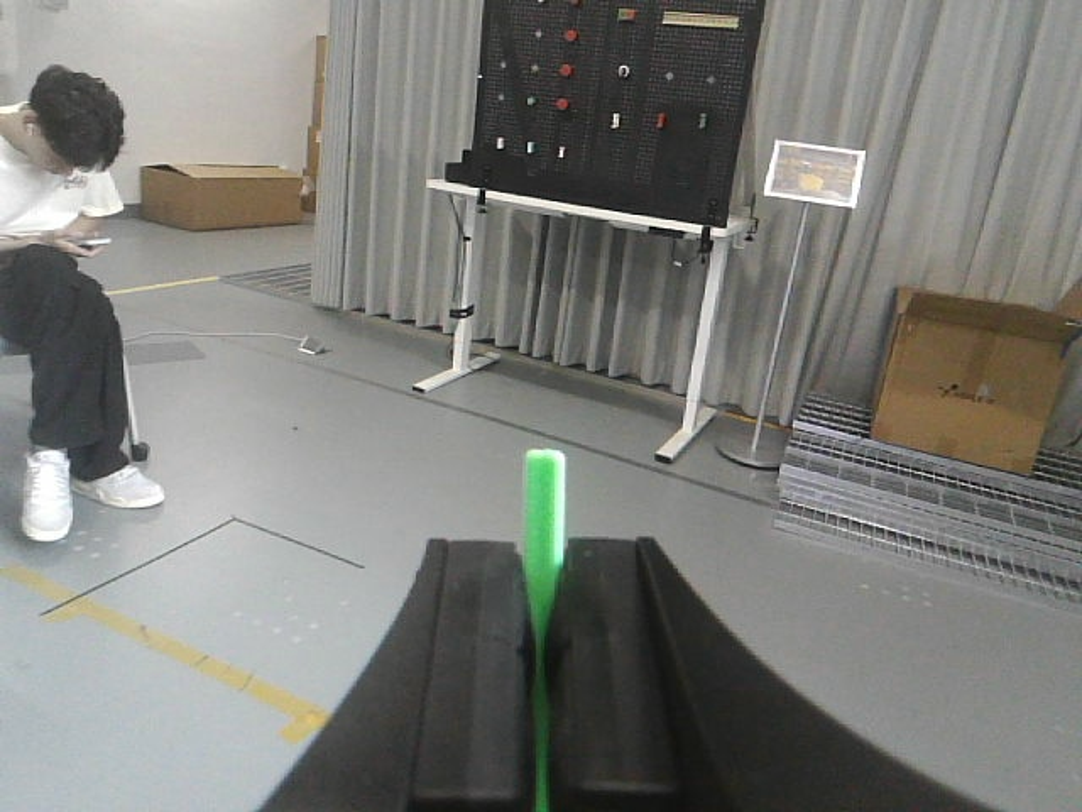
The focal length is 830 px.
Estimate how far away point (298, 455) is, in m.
2.64
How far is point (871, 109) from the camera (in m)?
3.10
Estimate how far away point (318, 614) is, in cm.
185.9
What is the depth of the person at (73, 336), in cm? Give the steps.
Real size ≈ 107.1 cm
Edges: (45, 67), (91, 498)
Apparent size = √((91 − 45)² + (498 − 67)²) = 433 px
Depth = focal length × real size ÷ apparent size = 830 × 107.1 ÷ 433 = 205.3 cm
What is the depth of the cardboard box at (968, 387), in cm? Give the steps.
Real size ≈ 51.9 cm
Edges: (953, 457), (987, 303)
Apparent size = √((987 − 953)² + (457 − 303)²) = 158 px
Depth = focal length × real size ÷ apparent size = 830 × 51.9 ÷ 158 = 272.6 cm
